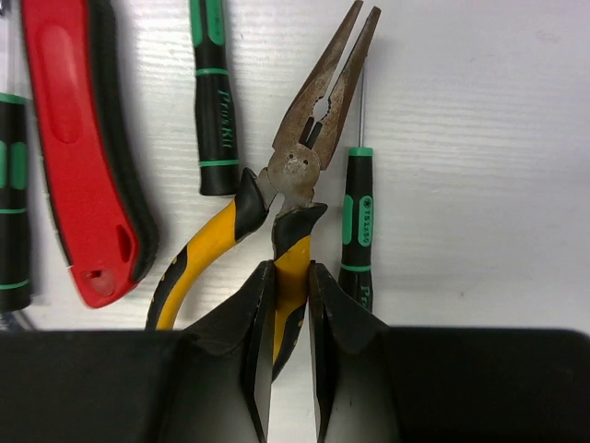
- In this image, is pixel (281, 176) over 20 centimeters away from the camera?
- No
- Pixel (281, 176) is how far from pixel (129, 214)? Answer in a sentence.
- The distance of pixel (129, 214) from pixel (281, 176) is about 6.5 centimeters.
- How far does the camera sit from pixel (363, 101)? Answer in a sentence.
- From where the picture was taken, pixel (363, 101) is about 14.8 centimeters away.
- Work out how far pixel (299, 52) is from pixel (566, 183). Answer in a sentence.
- Measured point to point, pixel (299, 52) and pixel (566, 183) are 12.4 centimeters apart.
- does the camera sit more than 40 centimeters from pixel (299, 52)
- No
- How far into the scene is pixel (298, 281), counting from the camera? Answer in a sentence.
- Relative to the camera, pixel (298, 281) sits at a depth of 13.7 centimeters.
- Is it more than 6.9 centimeters from the camera to pixel (129, 214)?
- Yes
